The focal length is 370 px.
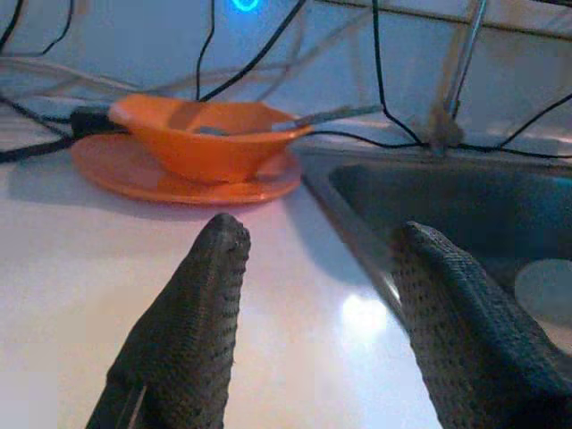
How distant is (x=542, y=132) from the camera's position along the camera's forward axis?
651 millimetres

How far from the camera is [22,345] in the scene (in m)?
0.158

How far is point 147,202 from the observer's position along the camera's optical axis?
300 millimetres

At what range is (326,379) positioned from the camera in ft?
0.523

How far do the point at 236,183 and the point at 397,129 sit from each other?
0.344 metres

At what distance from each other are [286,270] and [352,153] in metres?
0.327

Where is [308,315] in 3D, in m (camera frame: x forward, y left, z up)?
(0.196, -0.010, -0.054)

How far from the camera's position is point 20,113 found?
44.7 centimetres

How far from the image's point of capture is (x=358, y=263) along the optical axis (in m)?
0.250

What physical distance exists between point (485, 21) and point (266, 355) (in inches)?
22.29

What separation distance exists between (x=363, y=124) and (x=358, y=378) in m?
0.481

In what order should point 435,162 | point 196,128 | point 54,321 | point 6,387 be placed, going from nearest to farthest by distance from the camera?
1. point 6,387
2. point 54,321
3. point 196,128
4. point 435,162

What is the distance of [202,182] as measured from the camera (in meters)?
0.341

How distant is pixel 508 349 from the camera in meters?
0.058

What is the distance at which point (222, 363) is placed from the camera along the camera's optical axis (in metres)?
0.074

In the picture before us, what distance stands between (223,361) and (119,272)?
0.538 ft

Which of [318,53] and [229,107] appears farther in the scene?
[318,53]

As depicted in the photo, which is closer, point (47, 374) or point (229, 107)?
point (47, 374)

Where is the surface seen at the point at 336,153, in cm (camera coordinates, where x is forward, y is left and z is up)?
(51.4, -6.6, 8.9)

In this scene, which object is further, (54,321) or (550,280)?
(550,280)

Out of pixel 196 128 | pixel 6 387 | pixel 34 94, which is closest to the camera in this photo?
pixel 6 387

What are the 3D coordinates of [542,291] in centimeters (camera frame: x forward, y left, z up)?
(49.8, -34.9, -10.5)

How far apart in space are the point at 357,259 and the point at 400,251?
160 mm
